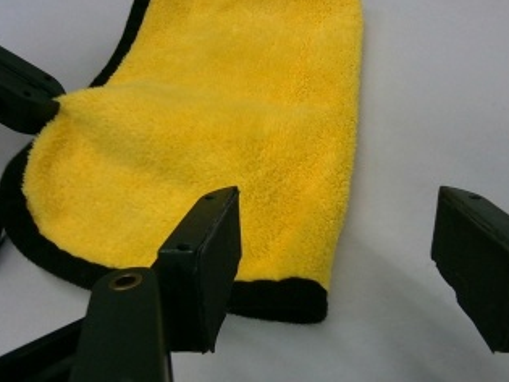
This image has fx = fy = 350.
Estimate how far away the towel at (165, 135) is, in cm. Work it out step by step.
Real size ≈ 14.4 cm
Edge pixels: (52, 120), (353, 162)
Size in the image = √((353 - 52)² + (162 - 120)²) = 304 px
Distance = focal length · real size / size in the image = 350 · 14.4 / 304 = 16.6 cm
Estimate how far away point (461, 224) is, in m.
0.085
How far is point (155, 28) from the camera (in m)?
0.225
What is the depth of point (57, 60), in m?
0.255
